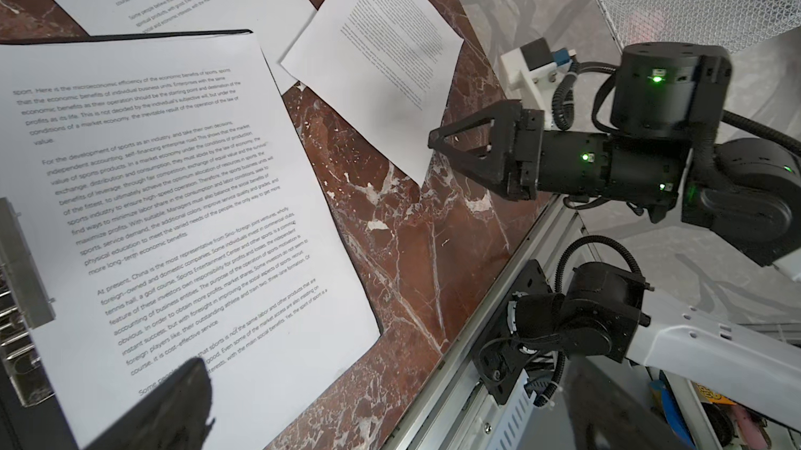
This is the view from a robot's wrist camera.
Q1. What's the approach-axis offset to the sheet at pixel (375, 52) from the fingertips? [centimetres] Just the number.
A1. 41.4

Q2. Estimate the straight-line distance from the gripper tips to the metal spine clip at pixel (5, 286). [centimetres] Just the number.
A2. 23.5

Q3. Operator question: how far should I jog the arm left/right and up/down to center on the sheet at pixel (375, 52)? [centimetres]
A3. left 0.8, up 0.9

